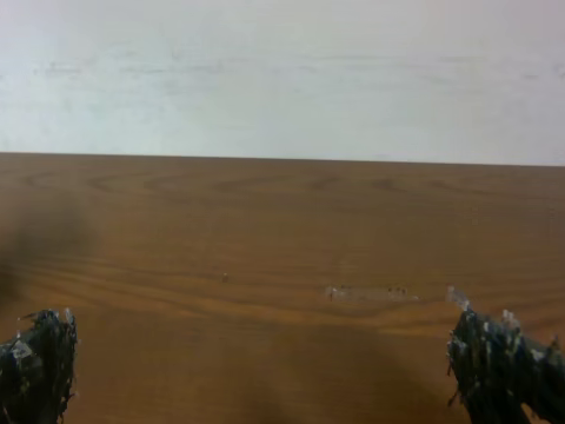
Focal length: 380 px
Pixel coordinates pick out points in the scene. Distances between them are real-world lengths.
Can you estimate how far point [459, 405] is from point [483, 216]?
That's roughly 0.275 m.
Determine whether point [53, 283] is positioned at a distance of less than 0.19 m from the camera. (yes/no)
No
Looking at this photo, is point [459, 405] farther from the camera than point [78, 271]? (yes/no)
No
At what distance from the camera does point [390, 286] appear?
Its depth is about 0.367 m.
